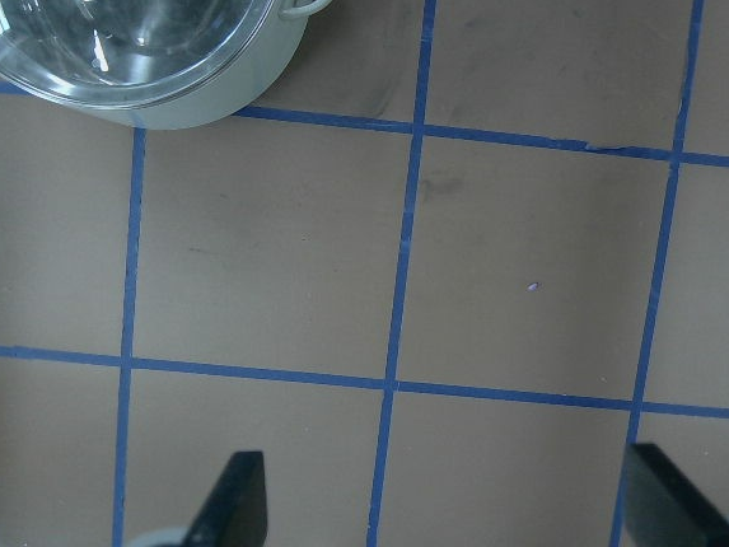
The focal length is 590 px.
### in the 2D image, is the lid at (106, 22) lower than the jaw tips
No.

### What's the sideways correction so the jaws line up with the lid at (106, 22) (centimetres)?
24 centimeters left, more or less.

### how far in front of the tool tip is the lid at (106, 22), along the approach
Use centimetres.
Roughly 32 centimeters ahead of the tips.

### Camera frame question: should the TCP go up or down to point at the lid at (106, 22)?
Move the hand up.

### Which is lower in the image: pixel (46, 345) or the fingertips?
In the image, the fingertips appear lower than pixel (46, 345).

